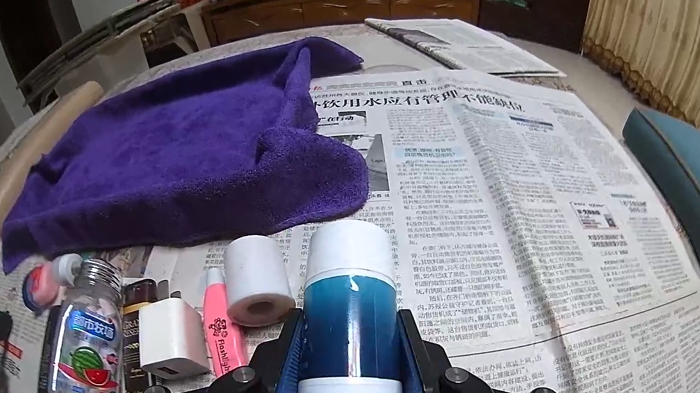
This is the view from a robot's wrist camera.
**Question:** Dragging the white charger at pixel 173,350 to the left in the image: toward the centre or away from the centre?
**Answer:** away from the centre

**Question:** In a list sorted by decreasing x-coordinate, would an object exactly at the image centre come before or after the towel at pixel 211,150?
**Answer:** before

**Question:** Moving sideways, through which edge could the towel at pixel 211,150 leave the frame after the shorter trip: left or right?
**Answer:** left

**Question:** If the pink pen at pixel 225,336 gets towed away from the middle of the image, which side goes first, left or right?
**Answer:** left

